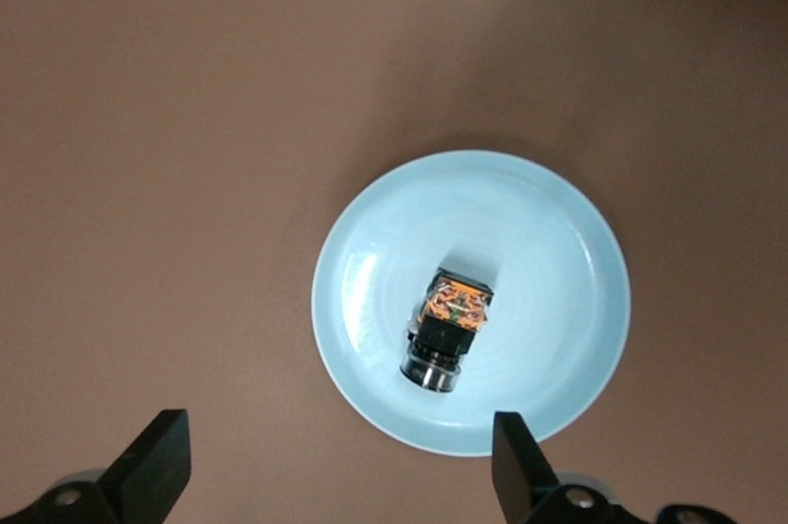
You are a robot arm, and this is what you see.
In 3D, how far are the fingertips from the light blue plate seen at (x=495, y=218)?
182 mm
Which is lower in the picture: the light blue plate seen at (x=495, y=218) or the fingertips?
the fingertips
